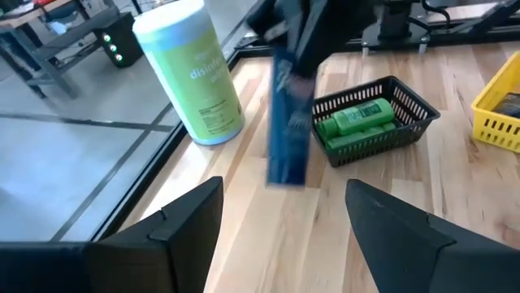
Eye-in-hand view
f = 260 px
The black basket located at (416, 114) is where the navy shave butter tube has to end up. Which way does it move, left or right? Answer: right
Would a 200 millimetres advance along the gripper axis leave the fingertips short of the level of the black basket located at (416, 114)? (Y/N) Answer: Y.
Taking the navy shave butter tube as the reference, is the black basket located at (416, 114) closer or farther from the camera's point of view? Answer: farther
